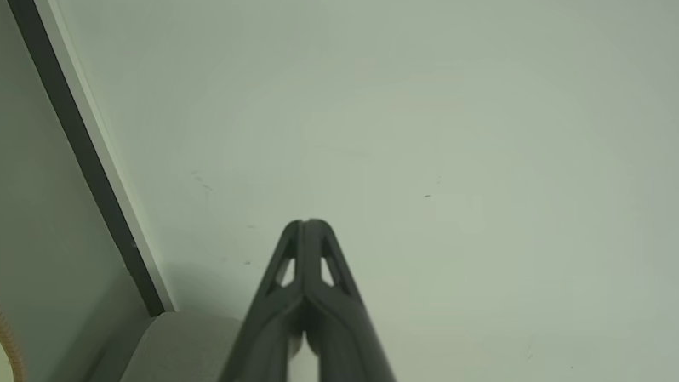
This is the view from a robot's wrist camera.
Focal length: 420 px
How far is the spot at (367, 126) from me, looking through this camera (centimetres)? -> Maybe 65.0 centimetres.
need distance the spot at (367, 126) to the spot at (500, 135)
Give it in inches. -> Best guess: 8.1 inches.
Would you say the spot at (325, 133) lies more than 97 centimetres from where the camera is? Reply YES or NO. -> NO
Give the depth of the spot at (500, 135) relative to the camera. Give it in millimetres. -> About 660 millimetres from the camera.
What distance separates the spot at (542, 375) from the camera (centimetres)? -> Approximately 90.2 centimetres.
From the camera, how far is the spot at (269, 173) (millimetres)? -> 684 millimetres or so.
